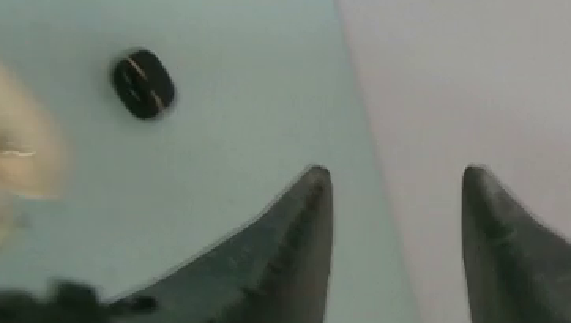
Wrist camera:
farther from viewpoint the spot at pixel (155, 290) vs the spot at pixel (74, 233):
The spot at pixel (74, 233).
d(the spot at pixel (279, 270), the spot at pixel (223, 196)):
51.0 centimetres.
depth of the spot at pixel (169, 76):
54.9 centimetres.
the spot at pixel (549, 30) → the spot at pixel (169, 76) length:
38.0 centimetres.
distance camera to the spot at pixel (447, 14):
72.7 centimetres.
